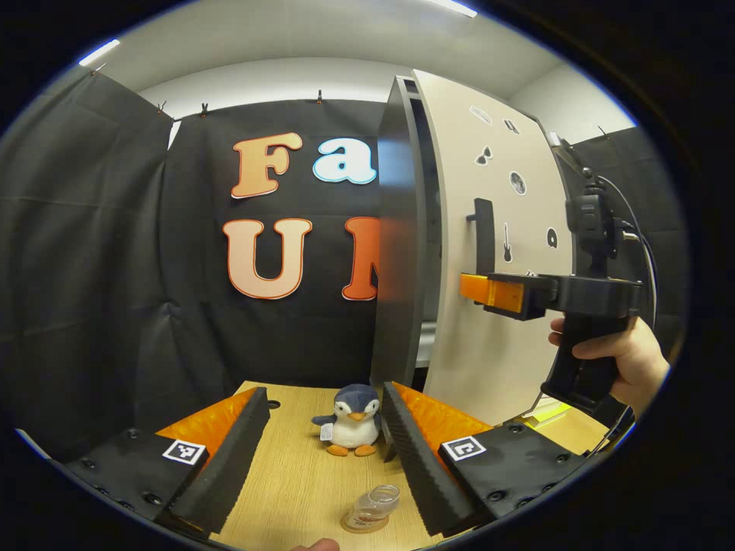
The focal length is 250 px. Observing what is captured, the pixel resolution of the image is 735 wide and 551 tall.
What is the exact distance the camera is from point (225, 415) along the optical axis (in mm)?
89

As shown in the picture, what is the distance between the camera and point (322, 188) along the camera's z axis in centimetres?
81.4

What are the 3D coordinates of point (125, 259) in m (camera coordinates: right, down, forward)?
(-0.801, -0.066, 0.517)

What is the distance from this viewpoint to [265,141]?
79.3cm

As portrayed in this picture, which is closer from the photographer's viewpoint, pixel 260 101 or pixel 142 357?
pixel 142 357

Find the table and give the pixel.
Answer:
(292, 474)

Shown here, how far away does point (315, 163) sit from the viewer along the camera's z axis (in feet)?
2.70

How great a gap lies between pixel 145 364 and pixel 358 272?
2.837 ft

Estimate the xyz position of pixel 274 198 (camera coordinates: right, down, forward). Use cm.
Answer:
(-32.2, -31.7, 78.9)

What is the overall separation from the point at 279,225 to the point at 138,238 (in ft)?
1.77

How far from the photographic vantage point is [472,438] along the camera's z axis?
72 mm

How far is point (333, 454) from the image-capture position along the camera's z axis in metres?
0.44

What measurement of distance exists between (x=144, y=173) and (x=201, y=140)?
1.026ft

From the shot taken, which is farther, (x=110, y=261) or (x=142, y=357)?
(x=142, y=357)

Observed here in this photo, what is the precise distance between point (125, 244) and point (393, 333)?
2.952 feet

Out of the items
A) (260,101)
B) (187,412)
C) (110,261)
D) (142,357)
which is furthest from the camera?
(260,101)

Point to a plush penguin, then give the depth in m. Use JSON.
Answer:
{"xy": [353, 421], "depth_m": 0.453}

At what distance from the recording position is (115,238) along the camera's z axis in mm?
475

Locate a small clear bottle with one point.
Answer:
(373, 506)

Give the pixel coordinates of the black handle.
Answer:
[483, 237]

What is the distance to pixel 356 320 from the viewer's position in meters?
0.81
